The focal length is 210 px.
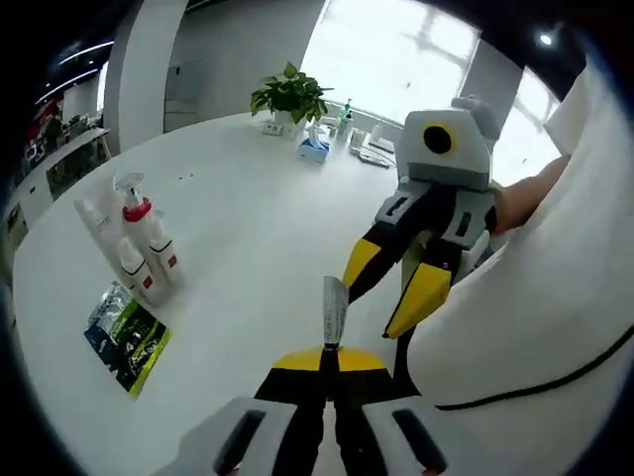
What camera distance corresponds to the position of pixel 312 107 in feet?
2.67

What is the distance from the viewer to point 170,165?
486 millimetres

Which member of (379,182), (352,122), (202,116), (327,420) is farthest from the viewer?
(202,116)

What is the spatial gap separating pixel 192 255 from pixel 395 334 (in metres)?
0.33

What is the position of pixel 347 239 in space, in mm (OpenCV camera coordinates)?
(43, -24, 433)

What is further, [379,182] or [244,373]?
[379,182]

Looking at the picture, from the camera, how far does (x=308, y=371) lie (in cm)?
8.0

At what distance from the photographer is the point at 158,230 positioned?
0.639ft

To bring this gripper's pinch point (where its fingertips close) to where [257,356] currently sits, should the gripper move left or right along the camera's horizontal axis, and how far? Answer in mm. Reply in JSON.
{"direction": "left", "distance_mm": 83}

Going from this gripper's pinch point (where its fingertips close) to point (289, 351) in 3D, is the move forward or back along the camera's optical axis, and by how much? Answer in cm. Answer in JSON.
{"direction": "forward", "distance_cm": 11.9}

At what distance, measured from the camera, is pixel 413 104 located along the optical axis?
5.466 ft

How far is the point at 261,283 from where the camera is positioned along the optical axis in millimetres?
305

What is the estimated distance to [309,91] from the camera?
761mm

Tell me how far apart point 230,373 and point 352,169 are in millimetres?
741

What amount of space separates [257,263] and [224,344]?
14.5 centimetres

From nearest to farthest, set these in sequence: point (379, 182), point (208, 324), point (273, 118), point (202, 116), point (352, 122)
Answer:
point (208, 324) → point (379, 182) → point (273, 118) → point (352, 122) → point (202, 116)

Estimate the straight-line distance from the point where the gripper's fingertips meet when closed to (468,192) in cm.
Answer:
15.3

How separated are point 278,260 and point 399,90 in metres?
2.27

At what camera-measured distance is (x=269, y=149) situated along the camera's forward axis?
714 millimetres

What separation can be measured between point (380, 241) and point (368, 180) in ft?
2.00

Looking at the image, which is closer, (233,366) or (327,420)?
(327,420)

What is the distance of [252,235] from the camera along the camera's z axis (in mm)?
371

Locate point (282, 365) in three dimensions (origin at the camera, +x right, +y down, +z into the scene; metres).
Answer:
(-0.020, 0.052, 0.084)

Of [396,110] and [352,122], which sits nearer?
[352,122]

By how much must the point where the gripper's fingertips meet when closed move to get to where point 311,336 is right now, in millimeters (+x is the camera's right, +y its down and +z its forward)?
(-17, 65, 143)

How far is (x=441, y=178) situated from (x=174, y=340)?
13.59 inches

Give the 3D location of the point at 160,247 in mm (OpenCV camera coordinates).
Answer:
(-205, -5, 200)
